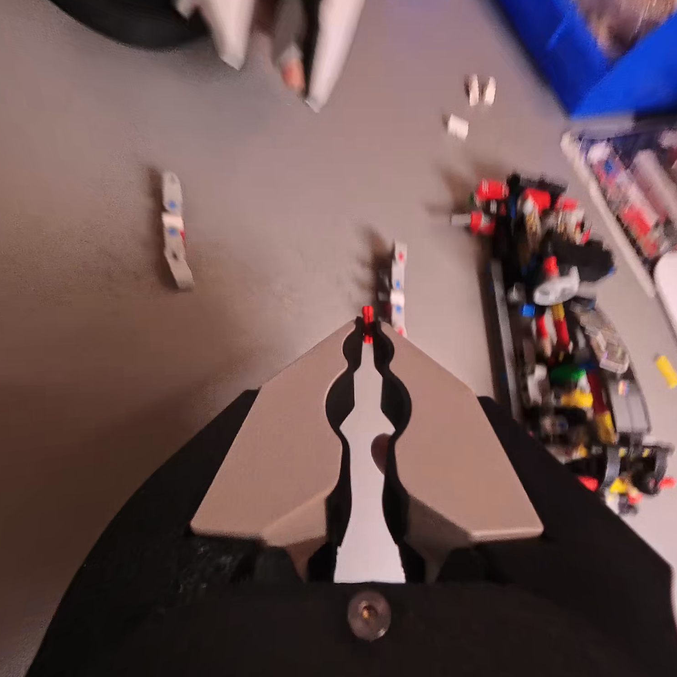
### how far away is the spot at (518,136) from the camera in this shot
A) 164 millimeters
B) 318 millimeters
B

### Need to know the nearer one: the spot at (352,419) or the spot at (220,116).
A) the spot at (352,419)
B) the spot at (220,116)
A

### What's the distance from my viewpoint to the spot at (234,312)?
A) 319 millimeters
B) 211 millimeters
B

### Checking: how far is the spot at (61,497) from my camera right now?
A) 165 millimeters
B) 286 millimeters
A

